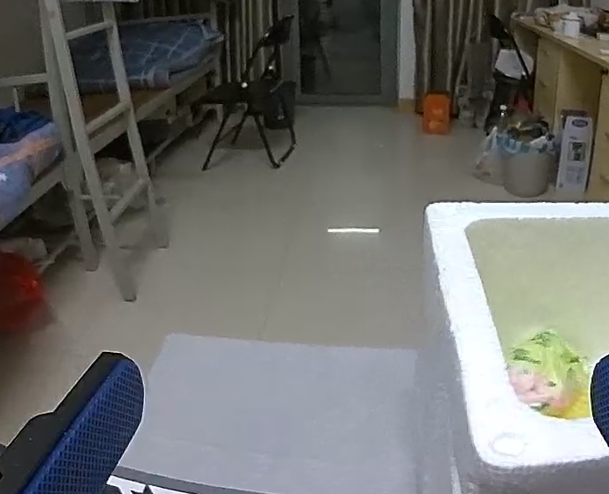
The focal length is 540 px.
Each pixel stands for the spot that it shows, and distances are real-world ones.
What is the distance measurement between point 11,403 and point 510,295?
1.495m

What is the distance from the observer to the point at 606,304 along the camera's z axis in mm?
294

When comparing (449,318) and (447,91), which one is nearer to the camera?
(449,318)

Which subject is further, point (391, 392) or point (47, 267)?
point (47, 267)

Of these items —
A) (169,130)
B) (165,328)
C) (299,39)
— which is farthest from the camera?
(299,39)

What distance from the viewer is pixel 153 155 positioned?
2793 mm

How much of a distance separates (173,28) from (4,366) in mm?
2449

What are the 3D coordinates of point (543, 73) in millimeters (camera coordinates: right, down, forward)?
(1220, -883, 2502)

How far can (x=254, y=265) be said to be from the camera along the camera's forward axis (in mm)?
2010

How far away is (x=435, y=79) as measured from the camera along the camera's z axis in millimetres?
3435

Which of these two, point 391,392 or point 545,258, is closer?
point 545,258

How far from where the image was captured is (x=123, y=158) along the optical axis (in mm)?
2495

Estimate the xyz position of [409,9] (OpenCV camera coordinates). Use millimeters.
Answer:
(687, -1604, 3379)

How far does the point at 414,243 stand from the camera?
2080mm

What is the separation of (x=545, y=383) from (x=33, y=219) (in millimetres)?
2317

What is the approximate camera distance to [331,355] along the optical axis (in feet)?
1.413

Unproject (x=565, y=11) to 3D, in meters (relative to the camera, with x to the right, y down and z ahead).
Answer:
(1.347, -1.218, 2.409)

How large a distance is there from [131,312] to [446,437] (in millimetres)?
1680

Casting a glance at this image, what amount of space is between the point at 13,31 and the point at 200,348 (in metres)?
2.924

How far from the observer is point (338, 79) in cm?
378.0

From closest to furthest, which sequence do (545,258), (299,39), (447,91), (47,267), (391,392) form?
(545,258)
(391,392)
(47,267)
(447,91)
(299,39)

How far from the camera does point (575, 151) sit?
2.276 m

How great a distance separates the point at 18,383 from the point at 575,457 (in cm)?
163.1
